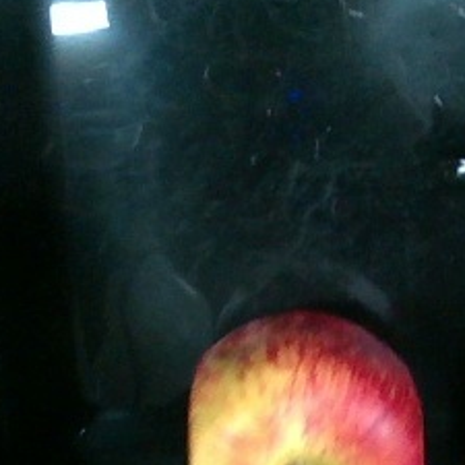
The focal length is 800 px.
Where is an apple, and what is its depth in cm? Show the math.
Pixel: (304, 408)
Edge pixels: (189, 449), (422, 449)
Span in pixels = 422 - 189 = 233 px
Real span ≈ 5.9 cm
Depth = focal length * real span / span in pixels = 800 * 5.9 / 233 = 20.3 cm
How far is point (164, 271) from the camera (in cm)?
24.9
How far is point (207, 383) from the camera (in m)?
0.21
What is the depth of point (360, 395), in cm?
20.0
